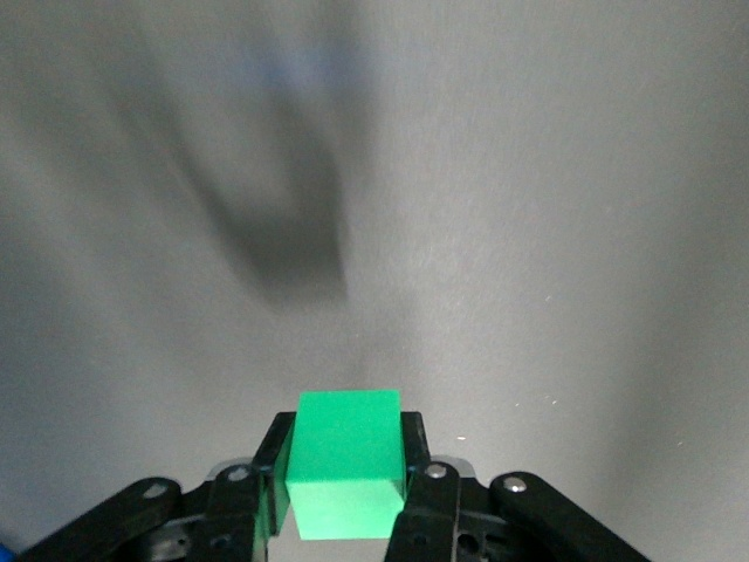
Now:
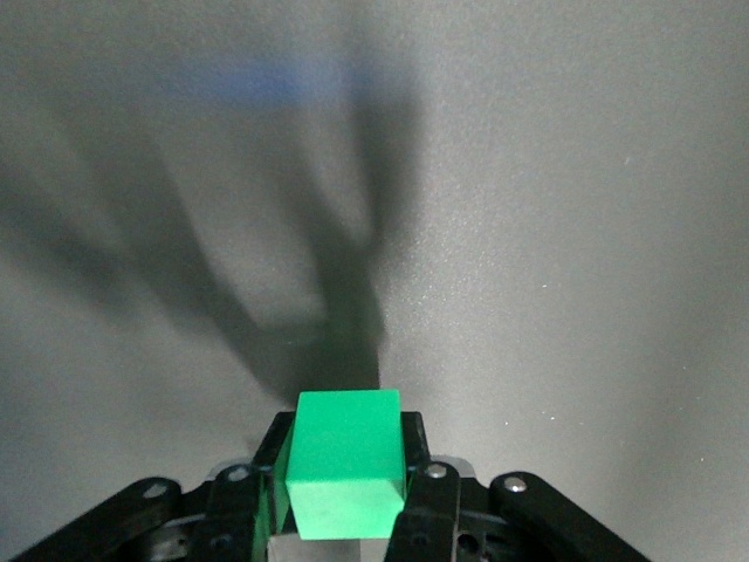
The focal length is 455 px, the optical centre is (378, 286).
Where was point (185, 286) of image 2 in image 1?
[288, 291]
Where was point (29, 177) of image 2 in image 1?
[198, 216]
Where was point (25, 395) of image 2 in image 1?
[164, 367]
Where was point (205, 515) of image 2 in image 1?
on the gripper
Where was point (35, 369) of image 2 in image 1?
[175, 348]
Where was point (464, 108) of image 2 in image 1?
[493, 174]
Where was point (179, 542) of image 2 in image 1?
on the gripper
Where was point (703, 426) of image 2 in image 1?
[681, 414]
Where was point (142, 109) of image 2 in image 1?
[278, 174]
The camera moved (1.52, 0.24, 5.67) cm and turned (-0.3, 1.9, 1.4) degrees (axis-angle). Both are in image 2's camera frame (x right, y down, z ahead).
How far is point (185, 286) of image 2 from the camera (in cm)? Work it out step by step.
In image 1: (288, 291)
Lens distortion: small
With the camera's turn undone = (288, 291) rotated by (0.3, -1.9, -1.4) degrees = (272, 291)
Shift in x = 272 - 185 = 87 px
Pixels from centre = 272 - 378 = -106 px
Depth = (focal length × move right - pixels from centre × move ahead) / shift = (455 × 1.52 - (-106) × 5.67) / 87 = (691.6 - (-601.02)) / 87 = 1292.62 / 87 = 14.9 cm
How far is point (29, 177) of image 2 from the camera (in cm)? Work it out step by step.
In image 1: (198, 216)
Lens distortion: small
With the camera's turn undone = (198, 216) rotated by (0.3, -1.9, -1.4) degrees = (178, 217)
Shift in x = 178 - 29 = 149 px
Pixels from centre = 178 - 378 = -200 px
Depth = (focal length × move right - pixels from centre × move ahead) / shift = (455 × 1.52 - (-200) × 5.67) / 149 = (691.6 - (-1134)) / 149 = 1825.6 / 149 = 12.3 cm
